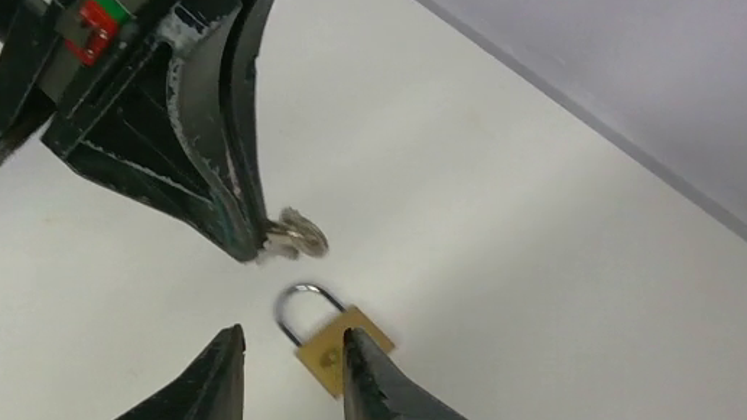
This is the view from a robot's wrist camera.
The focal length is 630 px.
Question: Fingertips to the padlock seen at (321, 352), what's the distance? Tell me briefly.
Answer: Measured from the fingertips, the padlock seen at (321, 352) is 36.2 cm away.

